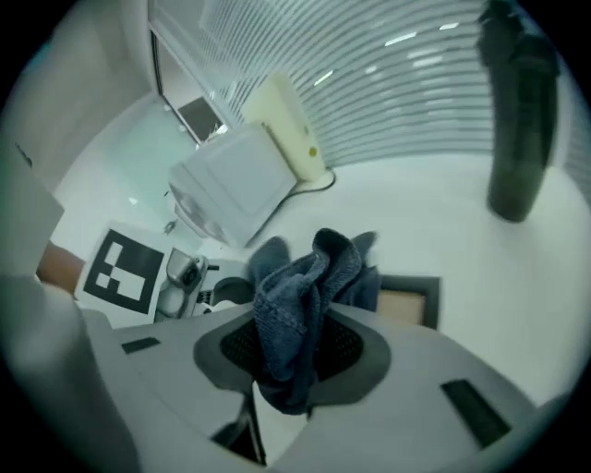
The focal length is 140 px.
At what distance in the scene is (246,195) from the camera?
332 millimetres

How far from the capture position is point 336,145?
38.0cm

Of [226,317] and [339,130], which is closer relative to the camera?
[226,317]

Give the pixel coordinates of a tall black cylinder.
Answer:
(517, 121)

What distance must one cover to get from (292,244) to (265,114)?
38.5cm

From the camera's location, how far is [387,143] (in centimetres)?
28.0

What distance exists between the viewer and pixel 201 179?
0.831 ft

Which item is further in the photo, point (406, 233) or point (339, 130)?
point (339, 130)

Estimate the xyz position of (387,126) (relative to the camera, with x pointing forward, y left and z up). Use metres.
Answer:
(0.247, -0.218, 0.257)

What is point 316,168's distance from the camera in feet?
1.344

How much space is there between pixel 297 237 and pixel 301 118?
0.323m

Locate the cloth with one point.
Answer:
[309,276]

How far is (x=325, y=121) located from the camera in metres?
0.338

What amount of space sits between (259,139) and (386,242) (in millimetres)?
405

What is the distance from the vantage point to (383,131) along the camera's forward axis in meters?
0.264

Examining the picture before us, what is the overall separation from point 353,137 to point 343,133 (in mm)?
32

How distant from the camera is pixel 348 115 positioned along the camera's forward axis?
287 millimetres

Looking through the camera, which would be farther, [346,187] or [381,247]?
[346,187]

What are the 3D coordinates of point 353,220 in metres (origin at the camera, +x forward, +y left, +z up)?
(0.225, -0.097, 0.023)
